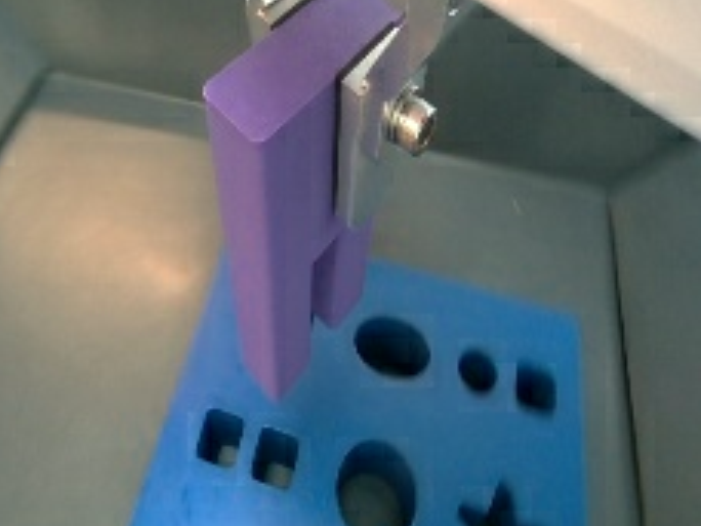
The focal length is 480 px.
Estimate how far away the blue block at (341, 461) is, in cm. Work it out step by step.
Real span ≈ 23.5 cm
Edges: (152, 461), (582, 461)
Span in pixels = 582 − 152 = 430 px
Distance = focal length × real span / span in pixels = 480 × 23.5 / 430 = 26.2 cm
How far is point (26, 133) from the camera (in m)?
0.444
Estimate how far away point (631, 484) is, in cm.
30.0
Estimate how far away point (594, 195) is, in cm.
39.9
